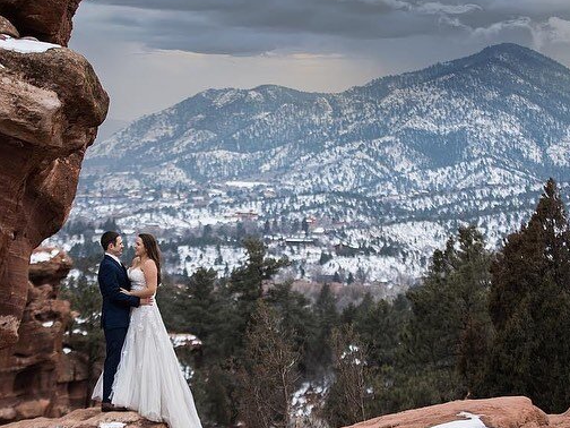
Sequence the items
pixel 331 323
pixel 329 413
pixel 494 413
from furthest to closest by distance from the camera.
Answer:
pixel 331 323 > pixel 329 413 > pixel 494 413

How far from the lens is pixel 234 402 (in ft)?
143

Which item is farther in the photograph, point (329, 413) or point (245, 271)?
point (245, 271)

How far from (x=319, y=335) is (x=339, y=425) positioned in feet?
86.3

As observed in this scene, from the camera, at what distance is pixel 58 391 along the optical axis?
89.4ft

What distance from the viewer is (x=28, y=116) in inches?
331

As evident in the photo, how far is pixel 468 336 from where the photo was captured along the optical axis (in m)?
21.9

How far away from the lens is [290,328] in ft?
171

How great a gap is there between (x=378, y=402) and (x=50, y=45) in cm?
1950

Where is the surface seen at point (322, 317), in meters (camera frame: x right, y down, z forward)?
(2.92, 8.02, 59.46)

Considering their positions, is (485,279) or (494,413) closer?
(494,413)

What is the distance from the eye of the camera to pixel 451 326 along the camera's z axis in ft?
104

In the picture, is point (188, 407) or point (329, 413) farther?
point (329, 413)

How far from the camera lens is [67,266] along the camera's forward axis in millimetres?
23377

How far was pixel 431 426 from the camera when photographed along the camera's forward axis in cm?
701

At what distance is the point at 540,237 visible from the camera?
22.3m

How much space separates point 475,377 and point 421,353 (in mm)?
12251

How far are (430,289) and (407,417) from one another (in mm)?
25382

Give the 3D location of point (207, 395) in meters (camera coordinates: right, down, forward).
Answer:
(-4.31, 10.08, 42.24)

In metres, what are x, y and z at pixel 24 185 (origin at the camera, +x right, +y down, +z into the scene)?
(-3.35, -0.37, 9.63)

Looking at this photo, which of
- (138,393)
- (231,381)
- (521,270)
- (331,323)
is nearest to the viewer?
(138,393)

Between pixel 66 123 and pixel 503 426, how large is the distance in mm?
6196

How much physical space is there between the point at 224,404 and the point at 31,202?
3380 centimetres
